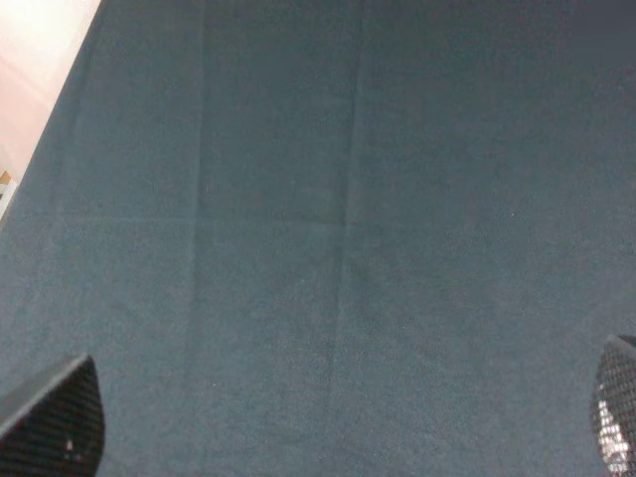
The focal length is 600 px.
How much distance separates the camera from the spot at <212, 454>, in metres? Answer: About 0.347 metres
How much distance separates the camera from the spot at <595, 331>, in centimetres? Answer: About 38.2 centimetres
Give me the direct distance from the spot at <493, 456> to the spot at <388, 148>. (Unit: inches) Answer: About 8.9 inches
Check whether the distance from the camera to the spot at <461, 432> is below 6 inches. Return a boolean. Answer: False
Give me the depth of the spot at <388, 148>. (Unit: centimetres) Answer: About 45.7 centimetres
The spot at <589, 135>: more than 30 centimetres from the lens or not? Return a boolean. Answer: True
